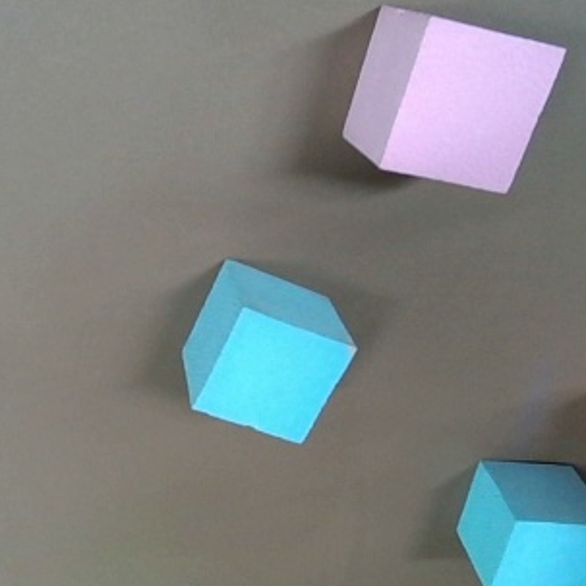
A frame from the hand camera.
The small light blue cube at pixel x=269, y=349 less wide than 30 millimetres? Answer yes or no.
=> no
